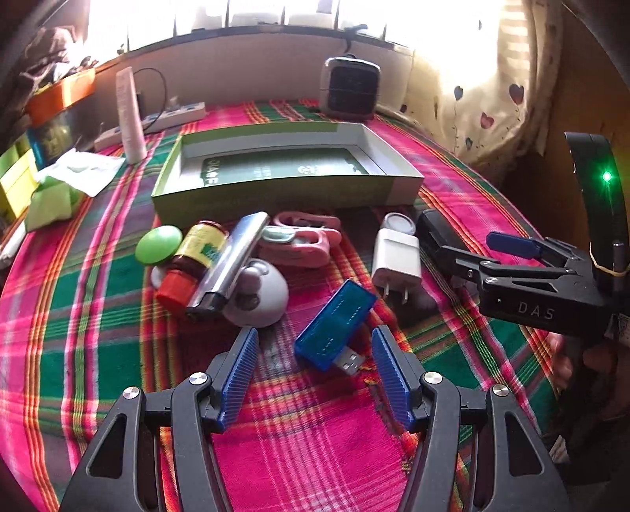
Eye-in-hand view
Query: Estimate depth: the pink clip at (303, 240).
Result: Depth: 16.1 cm.
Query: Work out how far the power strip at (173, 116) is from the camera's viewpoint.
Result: 35.1 cm or so.
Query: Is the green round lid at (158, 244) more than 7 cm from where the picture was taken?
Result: yes
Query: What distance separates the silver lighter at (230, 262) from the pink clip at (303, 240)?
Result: Looks like 5.5 cm.
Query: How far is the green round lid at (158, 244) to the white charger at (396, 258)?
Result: About 15.2 cm.
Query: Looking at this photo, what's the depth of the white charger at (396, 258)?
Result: It's roughly 15.4 cm from the lens.
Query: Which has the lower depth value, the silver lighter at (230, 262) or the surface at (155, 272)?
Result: The silver lighter at (230, 262), I think.
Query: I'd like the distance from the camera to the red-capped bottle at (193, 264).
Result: I'd estimate 12.3 cm.
